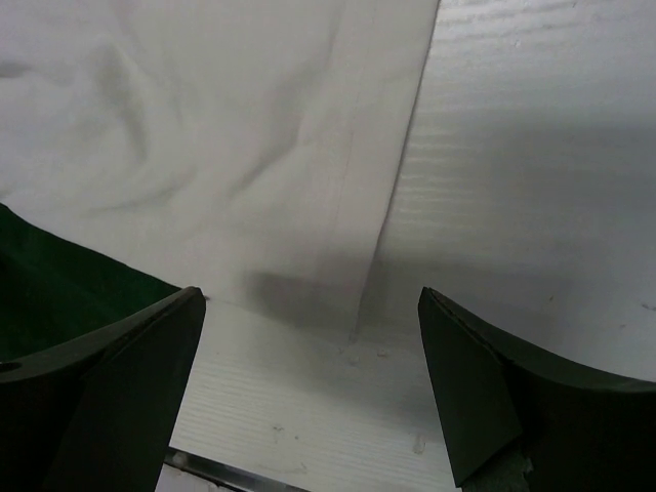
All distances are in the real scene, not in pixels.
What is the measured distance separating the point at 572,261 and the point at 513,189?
3.2 centimetres

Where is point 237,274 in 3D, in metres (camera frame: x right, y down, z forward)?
(-0.042, 0.010, 0.185)

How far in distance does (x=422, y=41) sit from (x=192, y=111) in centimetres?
9.2

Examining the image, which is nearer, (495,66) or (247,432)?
(495,66)

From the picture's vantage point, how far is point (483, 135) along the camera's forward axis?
12.7cm

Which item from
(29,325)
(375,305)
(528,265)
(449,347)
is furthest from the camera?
(29,325)

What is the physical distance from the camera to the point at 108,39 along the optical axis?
0.530ft

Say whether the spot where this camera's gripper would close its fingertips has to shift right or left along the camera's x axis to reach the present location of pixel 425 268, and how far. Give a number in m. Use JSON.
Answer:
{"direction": "right", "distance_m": 0.043}

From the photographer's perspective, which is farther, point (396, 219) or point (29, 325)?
point (29, 325)

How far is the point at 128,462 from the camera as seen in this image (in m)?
0.094

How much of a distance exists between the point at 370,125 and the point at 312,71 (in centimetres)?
2.8

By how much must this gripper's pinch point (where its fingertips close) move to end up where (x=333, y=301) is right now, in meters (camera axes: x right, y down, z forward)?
(0.009, 0.005, 0.023)

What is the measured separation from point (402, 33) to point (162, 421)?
0.136 m

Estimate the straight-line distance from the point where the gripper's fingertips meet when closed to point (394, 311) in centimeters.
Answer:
3.7

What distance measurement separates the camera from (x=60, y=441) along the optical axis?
70mm

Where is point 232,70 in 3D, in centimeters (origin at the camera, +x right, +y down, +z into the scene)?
(-3.6, -6.7, 14.8)

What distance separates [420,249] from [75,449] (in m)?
0.118

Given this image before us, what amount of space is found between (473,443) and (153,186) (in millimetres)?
163

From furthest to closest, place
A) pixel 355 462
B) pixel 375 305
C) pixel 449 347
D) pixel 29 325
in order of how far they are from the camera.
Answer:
pixel 29 325
pixel 355 462
pixel 375 305
pixel 449 347

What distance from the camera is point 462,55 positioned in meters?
0.121

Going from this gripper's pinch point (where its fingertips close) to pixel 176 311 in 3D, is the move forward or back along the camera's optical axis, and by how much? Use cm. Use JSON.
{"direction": "back", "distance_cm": 2.7}

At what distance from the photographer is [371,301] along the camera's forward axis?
16.6cm

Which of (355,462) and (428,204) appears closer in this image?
(428,204)

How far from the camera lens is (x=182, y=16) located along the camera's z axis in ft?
0.481

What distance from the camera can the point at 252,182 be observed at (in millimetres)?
163

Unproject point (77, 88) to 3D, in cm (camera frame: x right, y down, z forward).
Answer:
(-11.2, -7.3, 17.7)

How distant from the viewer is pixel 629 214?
0.399ft
